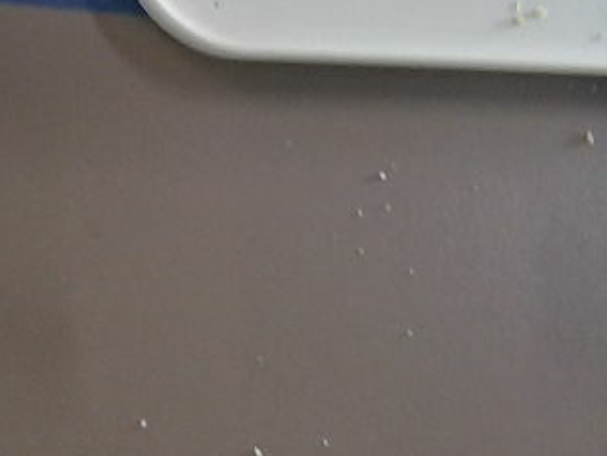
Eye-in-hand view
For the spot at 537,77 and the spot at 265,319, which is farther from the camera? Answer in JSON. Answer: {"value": "spot at 537,77"}
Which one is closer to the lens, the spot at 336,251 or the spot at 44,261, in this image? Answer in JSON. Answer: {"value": "spot at 44,261"}
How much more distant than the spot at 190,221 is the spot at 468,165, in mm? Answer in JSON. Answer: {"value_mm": 41}
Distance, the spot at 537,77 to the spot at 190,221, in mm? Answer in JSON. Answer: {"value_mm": 131}
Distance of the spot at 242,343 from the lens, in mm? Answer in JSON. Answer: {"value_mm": 250}
